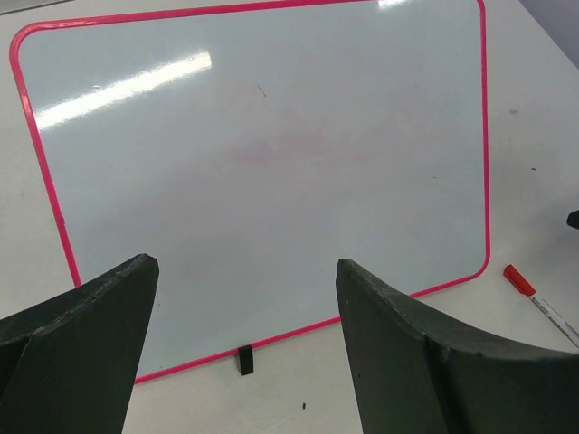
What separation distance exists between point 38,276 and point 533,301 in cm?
56.4

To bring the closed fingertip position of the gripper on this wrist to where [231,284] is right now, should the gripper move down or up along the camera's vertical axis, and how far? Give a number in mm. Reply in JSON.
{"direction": "down", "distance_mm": 43}

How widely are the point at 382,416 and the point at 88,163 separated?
28.1cm

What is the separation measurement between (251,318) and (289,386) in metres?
0.086

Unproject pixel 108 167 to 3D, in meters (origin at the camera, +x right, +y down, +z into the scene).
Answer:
(-0.143, -0.039, 0.298)

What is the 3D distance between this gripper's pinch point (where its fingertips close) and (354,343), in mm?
50

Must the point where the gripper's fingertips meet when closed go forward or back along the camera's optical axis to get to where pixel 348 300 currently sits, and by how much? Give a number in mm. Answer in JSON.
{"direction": "back", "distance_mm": 19}

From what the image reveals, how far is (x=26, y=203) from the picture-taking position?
39.0 centimetres

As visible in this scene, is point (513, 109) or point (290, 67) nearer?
point (290, 67)

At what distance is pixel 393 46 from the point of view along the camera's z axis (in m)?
0.368

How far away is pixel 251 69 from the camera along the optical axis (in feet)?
1.067

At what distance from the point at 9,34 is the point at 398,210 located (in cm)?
50.9

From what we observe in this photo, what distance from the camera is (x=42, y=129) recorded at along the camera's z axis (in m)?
0.276

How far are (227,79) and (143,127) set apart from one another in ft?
0.260

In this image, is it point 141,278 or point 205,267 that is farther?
point 205,267

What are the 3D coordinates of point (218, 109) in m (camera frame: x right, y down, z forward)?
(-0.059, -0.088, 0.321)

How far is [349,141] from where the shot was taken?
0.369 metres

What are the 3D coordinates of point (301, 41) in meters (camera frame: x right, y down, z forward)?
(0.010, -0.150, 0.336)

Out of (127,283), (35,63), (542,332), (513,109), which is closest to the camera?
(127,283)

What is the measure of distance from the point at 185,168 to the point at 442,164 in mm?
258

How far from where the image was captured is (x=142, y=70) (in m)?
0.295

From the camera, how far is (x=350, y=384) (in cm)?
40.8

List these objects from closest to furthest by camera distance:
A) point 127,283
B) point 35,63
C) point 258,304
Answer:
1. point 127,283
2. point 35,63
3. point 258,304

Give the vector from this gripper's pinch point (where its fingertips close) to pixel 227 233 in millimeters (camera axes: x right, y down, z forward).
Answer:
(-38, -4, 195)

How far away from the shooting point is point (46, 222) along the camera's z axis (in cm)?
38.8

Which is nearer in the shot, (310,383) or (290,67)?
(290,67)

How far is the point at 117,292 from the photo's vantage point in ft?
0.352
